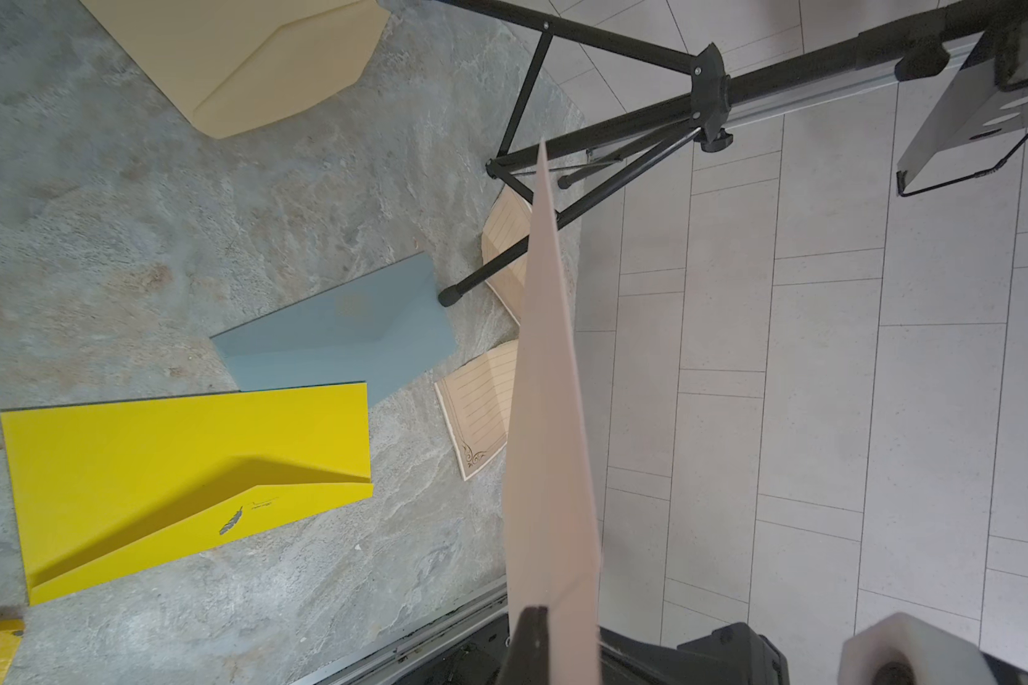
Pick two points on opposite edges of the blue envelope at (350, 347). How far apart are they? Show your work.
Physical size ≈ 20.8 cm
Edges: (244, 390), (445, 309)
Size in the image = sqrt((445 - 244)^2 + (390 - 309)^2) = 217 px
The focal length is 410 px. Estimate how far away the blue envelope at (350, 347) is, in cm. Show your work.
Distance = focal length * physical size / size in the image = 410 * 20.8 / 217 = 39.3 cm
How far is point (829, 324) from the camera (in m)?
0.575
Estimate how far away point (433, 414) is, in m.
0.478
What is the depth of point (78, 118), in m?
0.246
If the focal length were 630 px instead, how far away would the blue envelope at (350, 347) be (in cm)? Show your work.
Distance = focal length * physical size / size in the image = 630 * 20.8 / 217 = 60.4 cm
